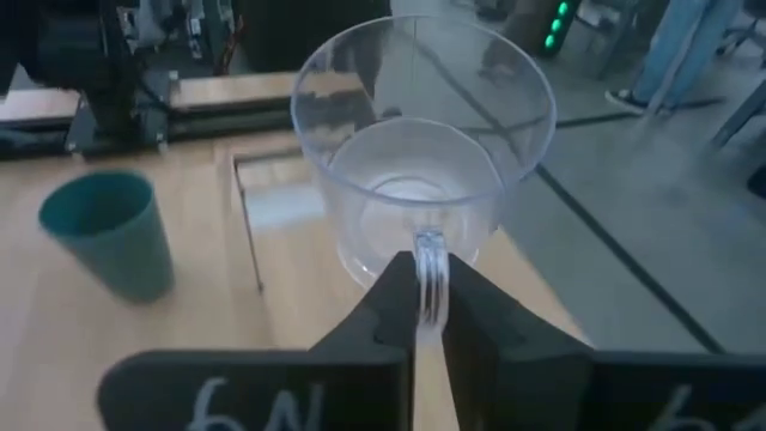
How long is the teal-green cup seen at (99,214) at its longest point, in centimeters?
12.6cm end to end.
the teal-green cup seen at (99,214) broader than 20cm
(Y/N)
N
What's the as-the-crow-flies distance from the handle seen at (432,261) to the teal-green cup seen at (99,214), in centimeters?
Looks like 39.9cm.
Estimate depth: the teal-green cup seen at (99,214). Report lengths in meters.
Roughly 0.375m.
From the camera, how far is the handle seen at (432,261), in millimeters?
The handle seen at (432,261) sits about 99mm away.
